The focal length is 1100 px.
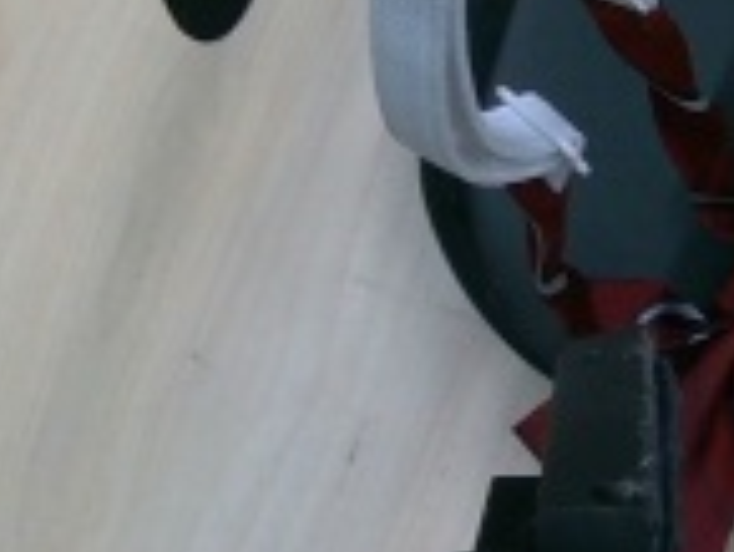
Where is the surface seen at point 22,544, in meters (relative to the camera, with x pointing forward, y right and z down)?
(0.340, -0.095, 0.077)

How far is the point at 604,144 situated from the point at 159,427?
0.15 metres

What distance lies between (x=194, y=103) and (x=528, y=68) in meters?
0.10

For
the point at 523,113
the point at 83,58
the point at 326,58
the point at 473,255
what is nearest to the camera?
the point at 523,113

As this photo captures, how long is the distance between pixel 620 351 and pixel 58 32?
28.3 cm

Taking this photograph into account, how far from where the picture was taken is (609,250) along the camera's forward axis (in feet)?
0.96

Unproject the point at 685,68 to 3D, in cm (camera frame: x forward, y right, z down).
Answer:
(18.3, 5.4, -3.6)

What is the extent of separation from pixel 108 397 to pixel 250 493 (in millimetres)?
50

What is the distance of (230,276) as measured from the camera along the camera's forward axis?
0.33 meters

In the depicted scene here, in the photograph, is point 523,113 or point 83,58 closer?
point 523,113

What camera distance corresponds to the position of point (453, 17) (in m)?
0.12

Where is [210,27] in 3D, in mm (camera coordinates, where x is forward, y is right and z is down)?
(129, -16, -27)

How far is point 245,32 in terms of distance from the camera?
0.34m

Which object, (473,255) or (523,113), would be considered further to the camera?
(473,255)

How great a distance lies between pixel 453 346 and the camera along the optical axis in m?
0.31

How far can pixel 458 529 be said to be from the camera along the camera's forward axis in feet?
0.98

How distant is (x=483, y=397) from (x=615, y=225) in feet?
0.19

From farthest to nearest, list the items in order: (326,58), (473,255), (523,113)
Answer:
(326,58), (473,255), (523,113)

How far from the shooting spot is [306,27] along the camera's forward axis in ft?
1.08

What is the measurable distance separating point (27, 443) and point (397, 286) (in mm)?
116

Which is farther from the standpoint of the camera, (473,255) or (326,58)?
(326,58)

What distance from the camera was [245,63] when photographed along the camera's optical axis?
1.097 feet

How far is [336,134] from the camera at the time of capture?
323 mm
